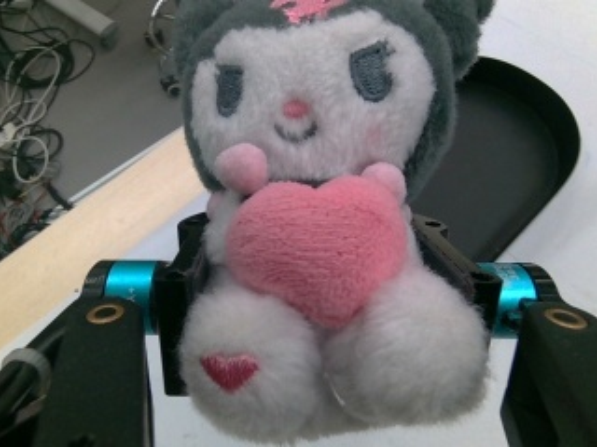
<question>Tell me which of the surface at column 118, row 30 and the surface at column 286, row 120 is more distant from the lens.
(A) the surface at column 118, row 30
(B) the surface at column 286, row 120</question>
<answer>(A)</answer>
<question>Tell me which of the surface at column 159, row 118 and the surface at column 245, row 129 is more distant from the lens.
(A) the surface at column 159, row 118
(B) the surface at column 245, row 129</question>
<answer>(A)</answer>
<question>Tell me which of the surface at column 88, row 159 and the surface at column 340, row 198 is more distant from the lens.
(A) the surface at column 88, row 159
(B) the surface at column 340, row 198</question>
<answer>(A)</answer>
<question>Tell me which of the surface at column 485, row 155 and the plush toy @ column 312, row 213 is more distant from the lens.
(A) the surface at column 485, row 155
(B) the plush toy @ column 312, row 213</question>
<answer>(A)</answer>
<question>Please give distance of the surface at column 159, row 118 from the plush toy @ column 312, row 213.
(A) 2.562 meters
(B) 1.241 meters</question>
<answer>(B)</answer>
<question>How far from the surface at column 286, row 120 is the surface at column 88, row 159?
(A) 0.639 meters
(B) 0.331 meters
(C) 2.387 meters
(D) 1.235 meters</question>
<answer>(D)</answer>
